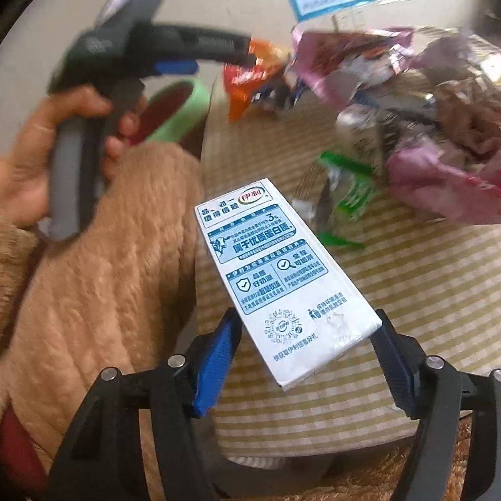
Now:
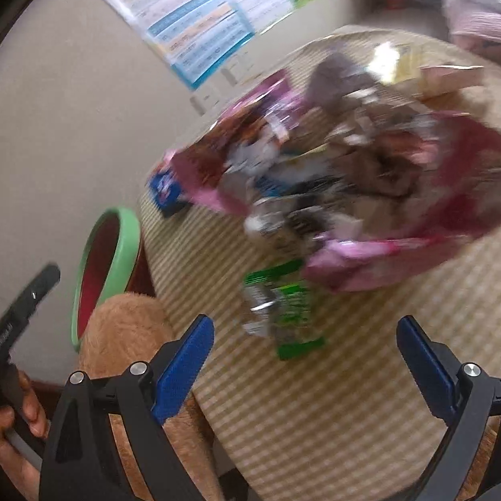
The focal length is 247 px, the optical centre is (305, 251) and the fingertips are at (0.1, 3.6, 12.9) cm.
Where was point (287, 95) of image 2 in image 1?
[407, 46]
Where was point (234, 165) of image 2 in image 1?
[350, 67]
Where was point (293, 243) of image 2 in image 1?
[373, 151]
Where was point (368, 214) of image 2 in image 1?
[449, 155]
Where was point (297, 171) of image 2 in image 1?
[395, 102]
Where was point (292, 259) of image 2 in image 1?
[365, 165]
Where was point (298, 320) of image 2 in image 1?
[351, 214]
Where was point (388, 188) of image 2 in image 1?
[471, 143]
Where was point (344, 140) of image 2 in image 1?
[454, 90]
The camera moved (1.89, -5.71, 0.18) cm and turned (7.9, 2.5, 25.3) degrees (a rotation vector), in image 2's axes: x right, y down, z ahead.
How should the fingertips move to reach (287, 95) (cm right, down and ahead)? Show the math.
Match in image 1: (407, 46)
Lens distortion: too large to triangulate
Depth ≈ 18.6 cm
Right of the camera ≈ -1.6 cm
Down from the camera ≈ -13.8 cm
From the fingertips = (right, down, depth) − fingertips = (-1.6, -13.8, 18.6) − (0.1, 3.6, 12.9) = (-1.7, -17.4, 5.7) cm
Would the fingertips close on that exact spot? no
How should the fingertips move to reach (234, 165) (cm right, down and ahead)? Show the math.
Match in image 1: (350, 67)
Lens distortion: too large to triangulate
Depth ≈ 16.5 cm
Right of the camera ≈ -5.1 cm
Down from the camera ≈ -6.2 cm
From the fingertips = (right, down, depth) − fingertips = (-5.1, -6.2, 16.5) − (0.1, 3.6, 12.9) = (-5.2, -9.8, 3.6) cm
Would the fingertips close on that exact spot? no
